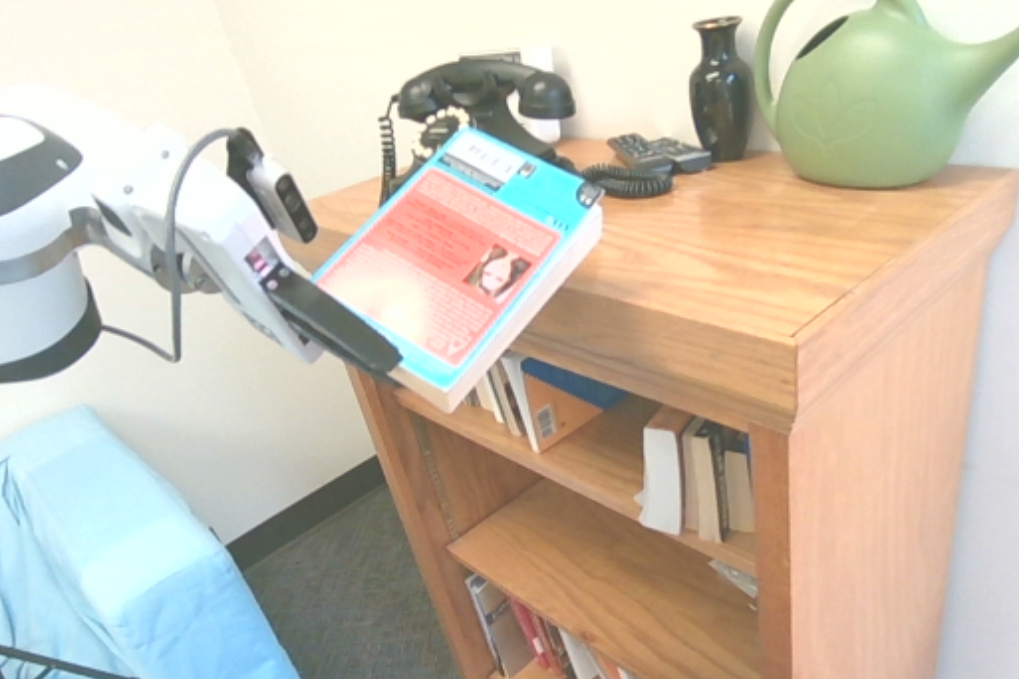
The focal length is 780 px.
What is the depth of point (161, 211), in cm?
46.1
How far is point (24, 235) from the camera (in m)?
0.50
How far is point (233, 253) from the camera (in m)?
0.48
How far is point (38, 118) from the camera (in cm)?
53.6
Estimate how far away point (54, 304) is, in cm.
54.4
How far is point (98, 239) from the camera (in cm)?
54.8
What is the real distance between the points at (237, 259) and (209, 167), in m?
0.06
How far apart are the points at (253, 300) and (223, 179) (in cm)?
9.8
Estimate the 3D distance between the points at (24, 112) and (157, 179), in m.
0.16
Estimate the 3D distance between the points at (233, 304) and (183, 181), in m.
0.15
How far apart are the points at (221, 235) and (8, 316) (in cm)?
18.9
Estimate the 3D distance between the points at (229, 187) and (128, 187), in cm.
7.2
